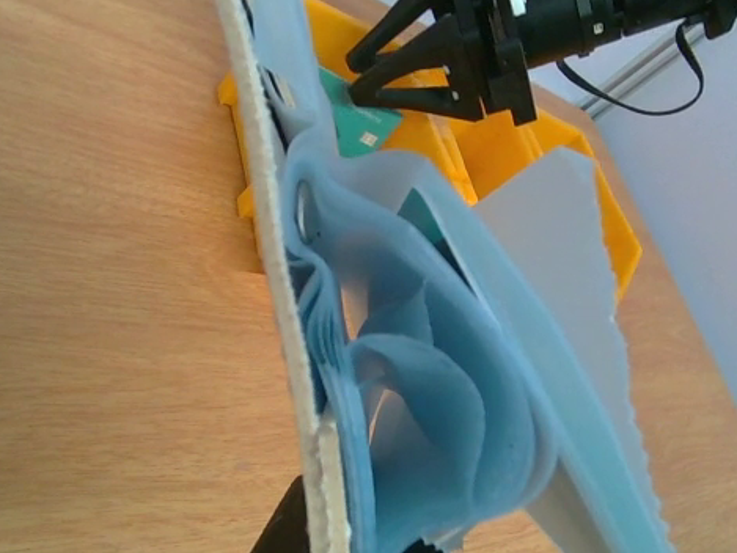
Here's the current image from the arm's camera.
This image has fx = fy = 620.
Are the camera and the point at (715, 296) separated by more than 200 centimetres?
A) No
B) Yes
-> A) No
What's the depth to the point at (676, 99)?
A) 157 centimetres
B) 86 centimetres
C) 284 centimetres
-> B) 86 centimetres
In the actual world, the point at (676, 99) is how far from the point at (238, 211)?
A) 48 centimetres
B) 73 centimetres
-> B) 73 centimetres
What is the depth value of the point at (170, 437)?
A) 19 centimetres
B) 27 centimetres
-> B) 27 centimetres
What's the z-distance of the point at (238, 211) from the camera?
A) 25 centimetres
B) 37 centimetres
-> B) 37 centimetres
